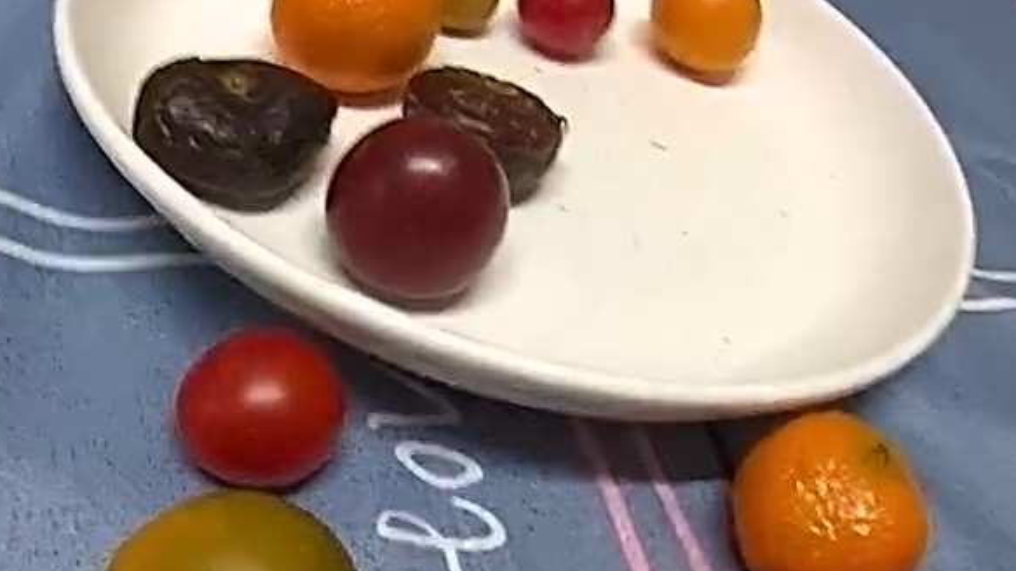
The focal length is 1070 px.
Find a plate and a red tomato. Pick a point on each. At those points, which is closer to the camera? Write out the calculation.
Plate: at (762, 244), depth ≈ 27.9 cm
Red tomato: at (258, 408), depth ≈ 19.4 cm
Depths: 19.4 < 27.9
Closer: red tomato
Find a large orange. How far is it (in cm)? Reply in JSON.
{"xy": [828, 510], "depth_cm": 19.1}
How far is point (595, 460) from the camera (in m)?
0.225
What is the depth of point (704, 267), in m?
0.267
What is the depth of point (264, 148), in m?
0.234
